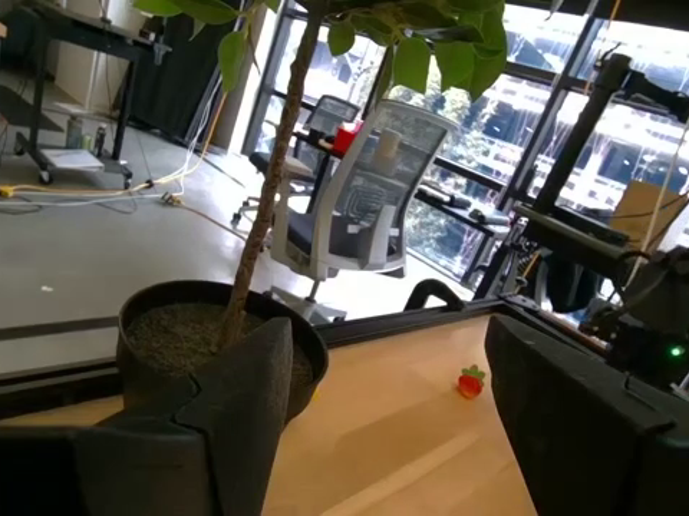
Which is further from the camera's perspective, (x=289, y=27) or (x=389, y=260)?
(x=289, y=27)

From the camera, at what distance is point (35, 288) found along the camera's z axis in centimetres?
173.5

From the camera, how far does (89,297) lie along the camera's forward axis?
5.934 ft

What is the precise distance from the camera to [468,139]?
11.666 feet

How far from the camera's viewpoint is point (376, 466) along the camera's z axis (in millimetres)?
350

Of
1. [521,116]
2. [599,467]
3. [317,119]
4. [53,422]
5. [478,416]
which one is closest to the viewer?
[599,467]

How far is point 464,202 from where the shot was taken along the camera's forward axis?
2.23m

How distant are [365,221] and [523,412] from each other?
171.4cm

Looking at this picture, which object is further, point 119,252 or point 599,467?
point 119,252

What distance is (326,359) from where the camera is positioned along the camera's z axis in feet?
0.92

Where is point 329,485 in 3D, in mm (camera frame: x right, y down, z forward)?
(-11, 157, 317)

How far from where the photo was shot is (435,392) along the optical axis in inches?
18.91

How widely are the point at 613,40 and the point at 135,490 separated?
12.252 feet

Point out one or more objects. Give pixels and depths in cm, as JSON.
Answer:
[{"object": "plant pot", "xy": [185, 333], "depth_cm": 27.4}]

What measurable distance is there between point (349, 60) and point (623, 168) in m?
2.11

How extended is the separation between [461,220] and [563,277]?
999 millimetres

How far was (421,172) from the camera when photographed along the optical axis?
186.3cm

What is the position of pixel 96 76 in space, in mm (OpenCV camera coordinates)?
(-1940, -1422, 3603)
